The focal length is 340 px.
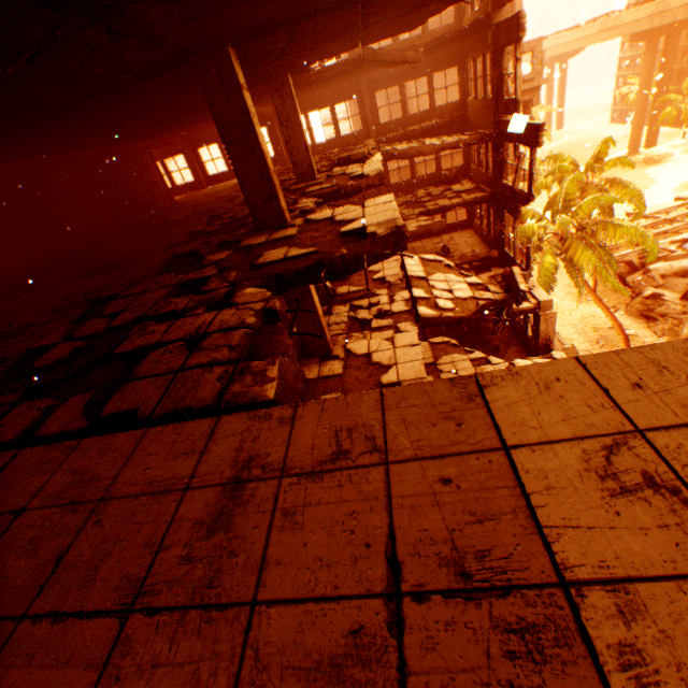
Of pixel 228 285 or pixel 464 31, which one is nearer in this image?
pixel 228 285

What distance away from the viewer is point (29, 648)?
4.63 ft

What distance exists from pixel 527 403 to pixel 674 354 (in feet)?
2.67

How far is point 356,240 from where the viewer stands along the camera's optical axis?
16.2 ft

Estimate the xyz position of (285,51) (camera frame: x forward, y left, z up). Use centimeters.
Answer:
(621, 106, 529)

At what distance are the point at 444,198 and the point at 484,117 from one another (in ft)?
11.4

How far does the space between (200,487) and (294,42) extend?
7070 millimetres

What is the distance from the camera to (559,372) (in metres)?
1.89

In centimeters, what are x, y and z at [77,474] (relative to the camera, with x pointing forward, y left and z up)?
(222, 172, -84)

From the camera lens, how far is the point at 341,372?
7289 millimetres

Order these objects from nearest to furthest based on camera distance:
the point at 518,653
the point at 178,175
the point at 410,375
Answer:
1. the point at 518,653
2. the point at 410,375
3. the point at 178,175

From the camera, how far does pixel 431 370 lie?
1180 centimetres

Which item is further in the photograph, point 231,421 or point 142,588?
point 231,421

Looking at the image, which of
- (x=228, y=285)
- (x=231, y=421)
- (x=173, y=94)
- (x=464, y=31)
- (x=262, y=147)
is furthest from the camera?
(x=464, y=31)

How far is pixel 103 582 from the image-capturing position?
1566 mm

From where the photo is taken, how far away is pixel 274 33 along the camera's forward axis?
201 inches

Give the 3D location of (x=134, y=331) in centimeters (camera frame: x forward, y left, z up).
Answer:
(394, 239, 14)

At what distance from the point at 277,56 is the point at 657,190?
6377 cm

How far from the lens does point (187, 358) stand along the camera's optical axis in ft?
10.2

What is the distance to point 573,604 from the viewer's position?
3.60 feet

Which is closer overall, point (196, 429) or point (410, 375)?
point (196, 429)

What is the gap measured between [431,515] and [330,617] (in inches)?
20.9

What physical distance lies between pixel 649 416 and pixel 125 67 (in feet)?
21.6
